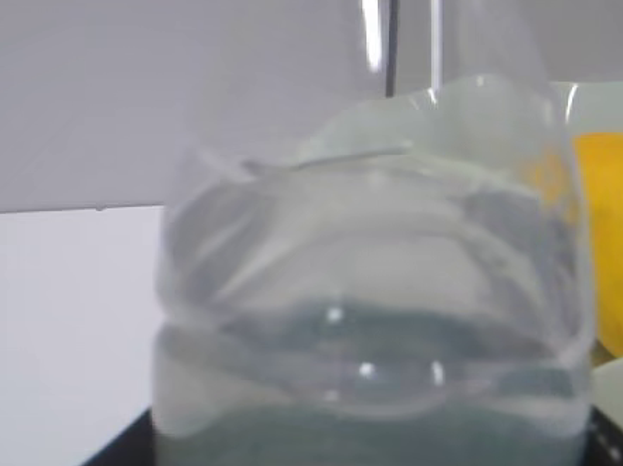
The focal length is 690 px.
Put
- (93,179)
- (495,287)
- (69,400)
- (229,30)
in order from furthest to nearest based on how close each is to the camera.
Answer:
(93,179)
(229,30)
(495,287)
(69,400)

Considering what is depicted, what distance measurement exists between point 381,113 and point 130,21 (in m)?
0.110

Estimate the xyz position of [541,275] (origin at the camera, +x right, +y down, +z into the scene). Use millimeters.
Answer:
(86, 16, 254)

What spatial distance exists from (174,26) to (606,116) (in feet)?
0.619

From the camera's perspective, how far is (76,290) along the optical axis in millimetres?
272

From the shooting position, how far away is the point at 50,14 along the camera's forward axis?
28.0 centimetres

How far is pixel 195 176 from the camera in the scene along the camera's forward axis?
12.45 inches

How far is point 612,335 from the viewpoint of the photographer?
20.8 cm

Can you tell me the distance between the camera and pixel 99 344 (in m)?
0.245

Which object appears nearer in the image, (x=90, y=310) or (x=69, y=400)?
(x=69, y=400)

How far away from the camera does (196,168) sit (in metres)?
0.318

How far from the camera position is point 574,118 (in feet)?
0.995

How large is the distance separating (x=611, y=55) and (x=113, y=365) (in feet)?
0.837

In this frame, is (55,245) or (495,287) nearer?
(495,287)

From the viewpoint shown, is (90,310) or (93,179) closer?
(90,310)

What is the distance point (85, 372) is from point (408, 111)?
17.2cm

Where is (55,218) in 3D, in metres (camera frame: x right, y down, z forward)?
(-0.112, -0.006, 0.315)

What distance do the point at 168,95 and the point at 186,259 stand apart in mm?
76

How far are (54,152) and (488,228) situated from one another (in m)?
0.190

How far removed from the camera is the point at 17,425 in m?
0.215

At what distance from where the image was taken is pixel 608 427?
0.095m

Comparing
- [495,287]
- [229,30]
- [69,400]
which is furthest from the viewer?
[229,30]

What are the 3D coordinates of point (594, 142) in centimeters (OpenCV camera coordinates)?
(10.5, -3.4, 25.3)
